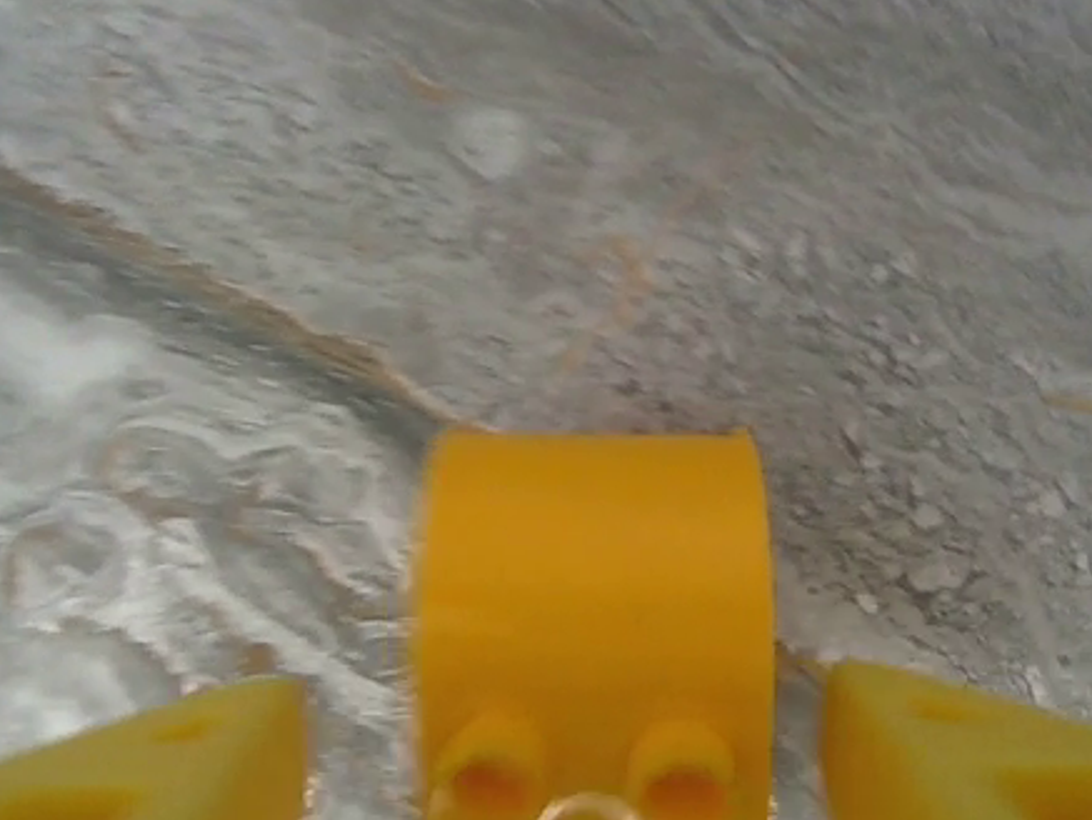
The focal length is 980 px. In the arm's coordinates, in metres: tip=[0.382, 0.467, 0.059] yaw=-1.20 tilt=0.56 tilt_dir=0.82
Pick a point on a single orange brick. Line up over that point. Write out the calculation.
Single orange brick: at (593, 646)
Where the gripper would land: (561, 715)
Offset right in the picture ≈ 0.005 m
Offset up in the picture ≈ 0.009 m
Picture right, in the arm's axes = (cos(yaw), sin(yaw)) = (cos(-1.20), sin(-1.20)) = (0.362, -0.932)
Picture up, in the arm's axes = (-sin(yaw), cos(yaw)) = (0.932, 0.362)
Move = offset right × picture right + offset up × picture up = 0.005 × (0.362, -0.932) + 0.009 × (0.932, 0.362) = (0.010, -0.001) m
Target = tip + move = (0.382, 0.467) + (0.010, -0.001) = (0.392, 0.466) m
Length of the move = √(0.010² + (-0.001)²) = 0.010 m
Lined up before moving (within 0.02 m)? 0.010 < 0.02, so yes
